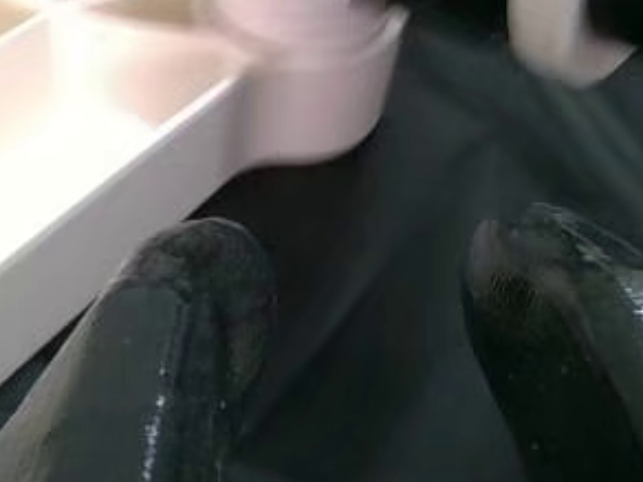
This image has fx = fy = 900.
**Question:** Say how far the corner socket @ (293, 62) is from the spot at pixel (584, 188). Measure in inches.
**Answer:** 3.8 inches

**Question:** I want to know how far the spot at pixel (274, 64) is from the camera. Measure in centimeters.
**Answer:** 22.4 centimeters

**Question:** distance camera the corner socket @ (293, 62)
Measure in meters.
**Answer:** 0.224 meters

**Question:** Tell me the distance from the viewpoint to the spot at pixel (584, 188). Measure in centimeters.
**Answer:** 26.3 centimeters

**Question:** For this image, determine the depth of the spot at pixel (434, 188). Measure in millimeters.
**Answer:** 254 millimeters

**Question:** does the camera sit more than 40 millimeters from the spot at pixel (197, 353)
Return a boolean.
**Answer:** true

